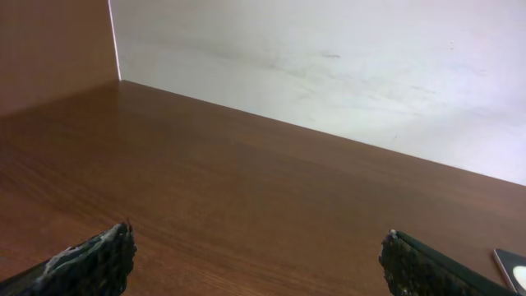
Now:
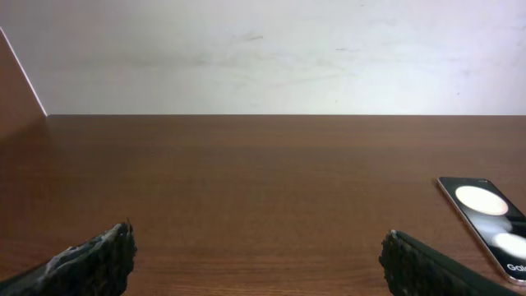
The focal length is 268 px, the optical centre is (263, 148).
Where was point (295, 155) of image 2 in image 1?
[343, 180]
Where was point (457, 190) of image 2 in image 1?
[515, 268]
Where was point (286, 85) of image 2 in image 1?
[349, 108]
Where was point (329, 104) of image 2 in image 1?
[386, 137]
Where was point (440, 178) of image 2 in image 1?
[498, 249]
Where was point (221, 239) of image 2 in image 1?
[259, 243]
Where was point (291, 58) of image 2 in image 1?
[361, 84]
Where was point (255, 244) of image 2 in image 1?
[291, 258]
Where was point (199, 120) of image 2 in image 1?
[255, 120]
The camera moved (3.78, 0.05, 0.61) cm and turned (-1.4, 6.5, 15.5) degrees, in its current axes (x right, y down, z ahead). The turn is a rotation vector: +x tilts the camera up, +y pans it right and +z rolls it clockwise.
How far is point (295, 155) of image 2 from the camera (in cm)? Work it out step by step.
In image 1: (343, 180)
Lens distortion: small
With the camera's turn undone = (343, 180) rotated by (1.4, -6.5, -15.5) degrees = (316, 155)
Parallax in x = 316 - 295 = 21 px
Pixels from centre = 316 - 263 = 53 px
Depth = (focal length * move right - pixels from centre * move ahead) / parallax = (268 * 3.78 - 53 * 0.61) / 21 = (1013.04 - 32.33) / 21 = 980.71 / 21 = 46.7 cm
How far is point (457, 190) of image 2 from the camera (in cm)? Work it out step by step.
In image 1: (515, 268)
Lens distortion: small
With the camera's turn undone = (515, 268) rotated by (1.4, -6.5, -15.5) degrees = (481, 189)
Parallax in x = 481 - 457 = 24 px
Pixels from centre = 481 - 263 = 218 px
Depth = (focal length * move right - pixels from centre * move ahead) / parallax = (268 * 3.78 - 218 * 0.61) / 24 = (1013.04 - 132.98) / 24 = 880.06 / 24 = 36.7 cm
